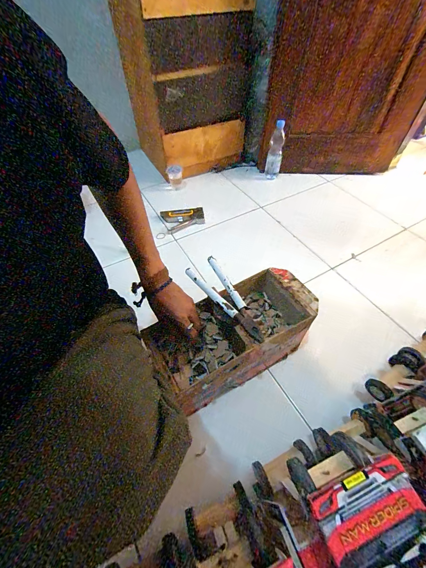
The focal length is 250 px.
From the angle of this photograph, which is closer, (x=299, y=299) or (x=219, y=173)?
(x=299, y=299)

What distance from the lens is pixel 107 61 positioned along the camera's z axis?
906 mm

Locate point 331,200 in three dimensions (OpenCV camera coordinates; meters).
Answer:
(0.501, -0.354, 1.048)

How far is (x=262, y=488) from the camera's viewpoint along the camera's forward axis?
1.355 ft

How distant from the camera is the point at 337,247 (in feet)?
3.161

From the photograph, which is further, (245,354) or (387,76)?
(387,76)

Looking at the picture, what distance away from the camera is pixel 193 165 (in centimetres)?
113.0

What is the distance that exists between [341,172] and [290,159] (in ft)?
0.839

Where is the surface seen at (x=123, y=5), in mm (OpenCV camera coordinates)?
(-274, -854, 762)

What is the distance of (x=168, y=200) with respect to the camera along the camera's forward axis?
111.5 centimetres

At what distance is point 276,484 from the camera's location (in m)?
0.414

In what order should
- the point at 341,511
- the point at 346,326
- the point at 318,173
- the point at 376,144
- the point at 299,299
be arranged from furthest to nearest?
the point at 318,173 > the point at 376,144 > the point at 346,326 > the point at 299,299 > the point at 341,511

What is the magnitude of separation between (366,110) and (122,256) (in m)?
1.029

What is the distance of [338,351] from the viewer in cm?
75.8

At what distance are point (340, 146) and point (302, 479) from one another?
1212 mm

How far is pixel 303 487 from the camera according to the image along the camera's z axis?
10.28 inches

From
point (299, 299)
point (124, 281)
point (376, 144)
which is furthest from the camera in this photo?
point (376, 144)

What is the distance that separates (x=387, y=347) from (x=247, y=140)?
100.1cm

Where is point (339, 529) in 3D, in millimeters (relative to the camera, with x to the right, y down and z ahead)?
(112, 218, 220)

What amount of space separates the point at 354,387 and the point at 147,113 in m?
1.252

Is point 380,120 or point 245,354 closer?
point 245,354

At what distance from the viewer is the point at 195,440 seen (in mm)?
536

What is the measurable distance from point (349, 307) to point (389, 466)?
612mm
